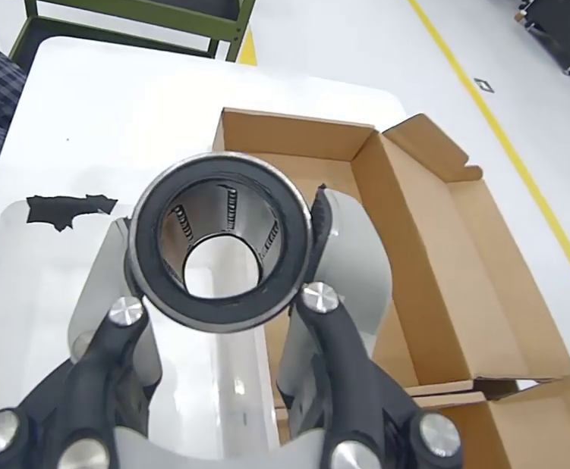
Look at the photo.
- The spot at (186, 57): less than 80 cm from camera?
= Yes.
